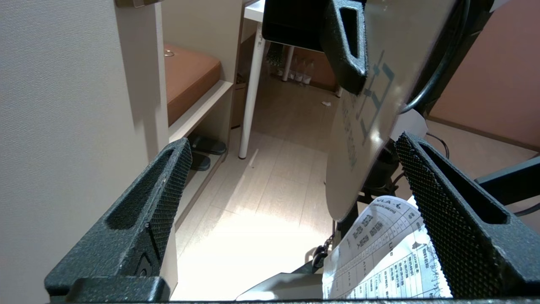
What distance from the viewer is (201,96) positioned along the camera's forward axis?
1.02 meters

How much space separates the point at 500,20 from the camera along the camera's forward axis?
5.703ft

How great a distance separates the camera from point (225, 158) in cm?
135.5

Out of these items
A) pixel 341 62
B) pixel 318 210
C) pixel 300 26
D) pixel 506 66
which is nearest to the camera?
pixel 341 62

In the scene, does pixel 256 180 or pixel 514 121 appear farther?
pixel 514 121

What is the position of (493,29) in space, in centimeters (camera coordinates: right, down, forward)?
(145.3, -82.1, 177.4)

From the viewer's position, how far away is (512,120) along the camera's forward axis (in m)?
2.09

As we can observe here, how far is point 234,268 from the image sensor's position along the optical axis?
38.75 inches

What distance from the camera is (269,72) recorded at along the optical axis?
2.05m

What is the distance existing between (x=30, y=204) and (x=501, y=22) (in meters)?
2.43

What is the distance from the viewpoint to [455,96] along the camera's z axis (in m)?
2.08

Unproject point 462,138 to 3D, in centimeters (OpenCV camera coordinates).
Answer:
(149.7, -13.1, 212.5)

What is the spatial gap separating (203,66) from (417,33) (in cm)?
102.8

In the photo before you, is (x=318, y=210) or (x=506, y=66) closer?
(x=318, y=210)

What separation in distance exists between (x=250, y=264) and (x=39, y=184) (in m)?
0.83

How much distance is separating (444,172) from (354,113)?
39 millimetres

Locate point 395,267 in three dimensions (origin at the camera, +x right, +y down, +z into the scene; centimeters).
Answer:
(14.6, 13.0, 31.6)

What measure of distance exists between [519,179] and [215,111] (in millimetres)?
1065

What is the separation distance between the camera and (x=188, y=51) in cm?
107.8

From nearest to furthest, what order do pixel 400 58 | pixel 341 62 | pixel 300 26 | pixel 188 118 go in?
1. pixel 400 58
2. pixel 341 62
3. pixel 300 26
4. pixel 188 118

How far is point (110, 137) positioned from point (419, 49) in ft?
1.25

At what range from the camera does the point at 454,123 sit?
220.1cm

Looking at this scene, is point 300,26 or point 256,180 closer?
point 300,26
